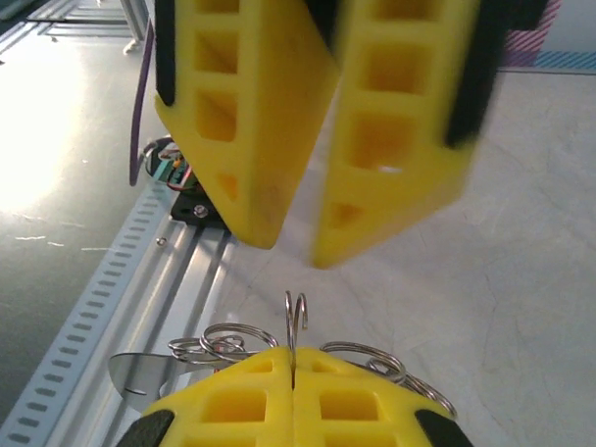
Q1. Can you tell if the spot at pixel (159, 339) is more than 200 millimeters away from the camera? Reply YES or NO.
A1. YES.

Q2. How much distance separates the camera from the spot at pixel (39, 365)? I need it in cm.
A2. 30.9 centimeters.

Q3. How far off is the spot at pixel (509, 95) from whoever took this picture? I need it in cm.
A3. 50.4 centimeters.

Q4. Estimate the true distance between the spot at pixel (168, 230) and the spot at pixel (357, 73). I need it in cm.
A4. 35.8 centimeters.

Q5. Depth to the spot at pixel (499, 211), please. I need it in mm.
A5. 385 millimeters.

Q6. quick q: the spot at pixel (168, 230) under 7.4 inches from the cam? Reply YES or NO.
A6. NO.

